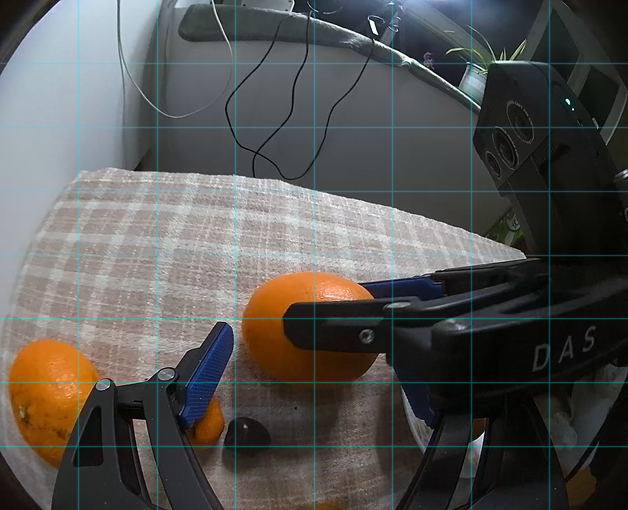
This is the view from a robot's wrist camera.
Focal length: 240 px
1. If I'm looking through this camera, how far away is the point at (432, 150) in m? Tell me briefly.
The depth of the point at (432, 150) is 0.496 metres.
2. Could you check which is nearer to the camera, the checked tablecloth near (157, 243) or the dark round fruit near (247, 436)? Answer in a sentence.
In the depth comparison of the checked tablecloth near (157, 243) and the dark round fruit near (247, 436), the closer one is the dark round fruit.
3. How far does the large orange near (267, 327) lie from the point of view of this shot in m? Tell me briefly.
The large orange near (267, 327) sits 0.104 metres from the camera.
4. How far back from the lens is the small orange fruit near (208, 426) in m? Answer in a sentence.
The estimated depth of the small orange fruit near (208, 426) from the camera is 0.084 metres.
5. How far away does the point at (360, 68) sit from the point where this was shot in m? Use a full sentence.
The camera's distance to the point at (360, 68) comes out to 0.330 metres.
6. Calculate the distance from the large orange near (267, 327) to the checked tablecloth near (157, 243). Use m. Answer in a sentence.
As the crow flies, the large orange near (267, 327) to the checked tablecloth near (157, 243) is 0.117 metres.
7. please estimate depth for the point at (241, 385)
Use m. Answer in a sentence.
Measured from the camera, the point at (241, 385) is 0.124 metres away.
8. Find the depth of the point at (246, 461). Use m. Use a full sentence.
The camera's distance to the point at (246, 461) comes out to 0.097 metres.
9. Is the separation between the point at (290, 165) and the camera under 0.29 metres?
Nope.
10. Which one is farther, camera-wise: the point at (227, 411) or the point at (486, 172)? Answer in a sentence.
Between the point at (227, 411) and the point at (486, 172), the one lying at greater depth is the point at (486, 172).
